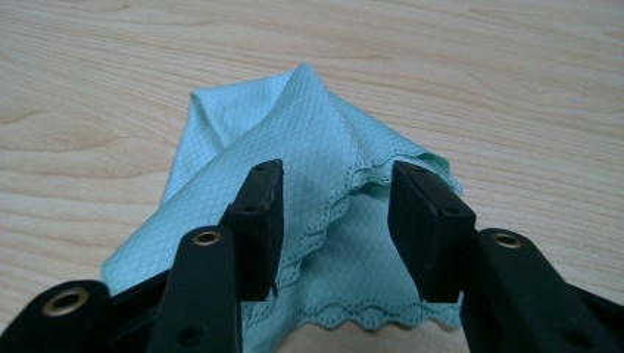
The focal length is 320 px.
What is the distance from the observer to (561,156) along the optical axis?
14.3 cm

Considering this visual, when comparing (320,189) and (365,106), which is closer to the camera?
(320,189)

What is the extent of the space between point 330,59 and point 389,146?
8.1cm

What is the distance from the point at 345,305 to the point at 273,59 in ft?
0.450

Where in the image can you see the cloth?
(309, 140)

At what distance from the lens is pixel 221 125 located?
0.153 meters

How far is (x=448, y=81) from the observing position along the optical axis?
0.557ft

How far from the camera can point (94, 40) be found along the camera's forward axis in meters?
0.198

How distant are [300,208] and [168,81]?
12.0 cm

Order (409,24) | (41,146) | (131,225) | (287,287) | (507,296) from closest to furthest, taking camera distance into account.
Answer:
1. (507,296)
2. (287,287)
3. (131,225)
4. (41,146)
5. (409,24)

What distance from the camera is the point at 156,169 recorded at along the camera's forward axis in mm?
145

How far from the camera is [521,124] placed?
15.3 centimetres

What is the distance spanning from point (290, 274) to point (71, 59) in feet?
0.619

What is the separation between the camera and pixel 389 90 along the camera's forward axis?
0.168 metres

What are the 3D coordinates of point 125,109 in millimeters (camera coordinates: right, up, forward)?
(-97, 35, 166)

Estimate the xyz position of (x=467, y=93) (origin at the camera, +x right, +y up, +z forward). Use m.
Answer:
(0.081, 0.043, 0.165)

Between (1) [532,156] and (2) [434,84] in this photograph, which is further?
(2) [434,84]

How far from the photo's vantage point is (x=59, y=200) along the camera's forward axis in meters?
0.138
